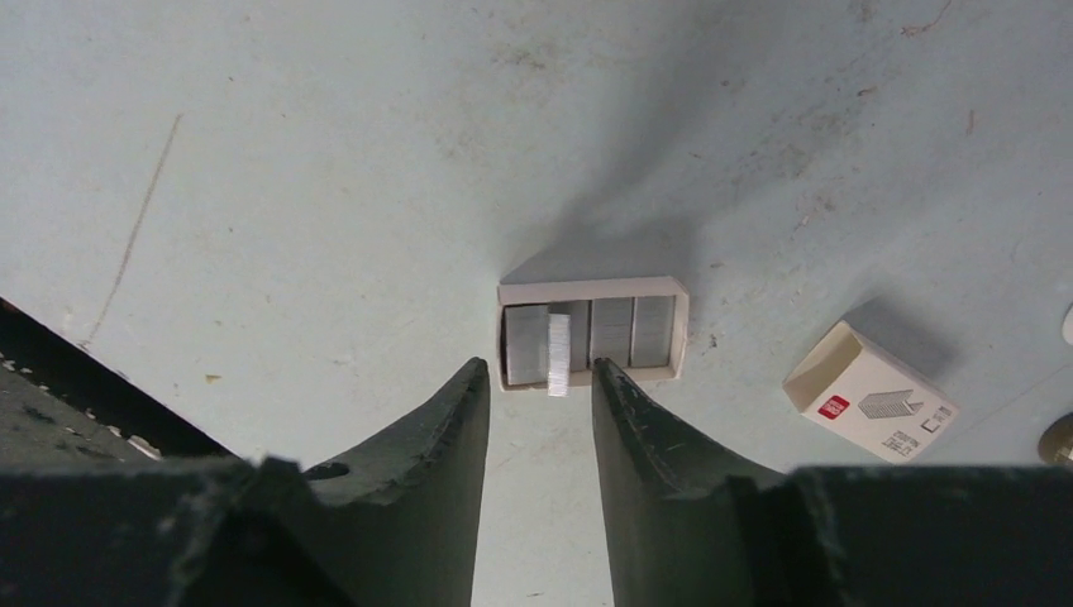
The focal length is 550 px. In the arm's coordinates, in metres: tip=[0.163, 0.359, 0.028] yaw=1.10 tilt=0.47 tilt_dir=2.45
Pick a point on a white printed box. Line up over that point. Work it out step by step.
White printed box: at (850, 386)
Spot straight below the gripper: (534, 348)
Error right in the image ≈ 0.103 m
Error up in the image ≈ -0.020 m
Image right, in the arm's axes = (cos(yaw), sin(yaw)) = (cos(1.10), sin(1.10)) = (0.454, 0.891)
Image up, in the arm's axes = (-sin(yaw), cos(yaw)) = (-0.891, 0.454)
Move = error right · image right + error up · image up = 0.103 · (0.454, 0.891) + (-0.020) · (-0.891, 0.454) = (0.065, 0.083) m
Goal = tip + move = (0.163, 0.359) + (0.065, 0.083) = (0.228, 0.442) m
Distance to move = √(0.065² + 0.083²) = 0.105 m
Lined up to begin with (within 0.02 m)? 0.105 ≥ 0.02, so no
